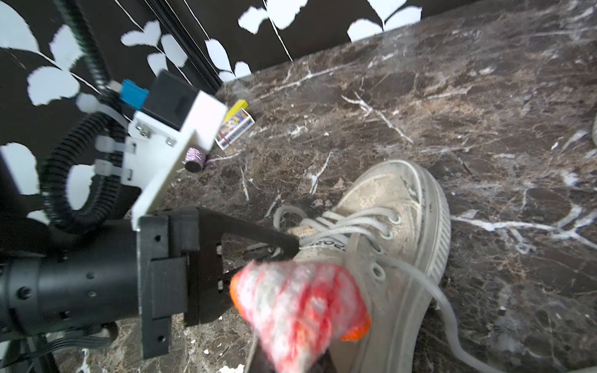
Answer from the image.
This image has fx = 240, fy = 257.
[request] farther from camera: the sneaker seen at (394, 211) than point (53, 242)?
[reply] yes
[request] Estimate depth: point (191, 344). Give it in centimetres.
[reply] Its depth is about 26.7 centimetres.
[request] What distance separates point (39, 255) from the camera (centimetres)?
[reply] Approximately 11.2 centimetres.
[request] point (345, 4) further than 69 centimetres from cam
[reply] no
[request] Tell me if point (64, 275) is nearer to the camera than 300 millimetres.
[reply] yes
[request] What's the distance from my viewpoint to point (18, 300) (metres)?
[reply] Estimated at 0.103 metres.
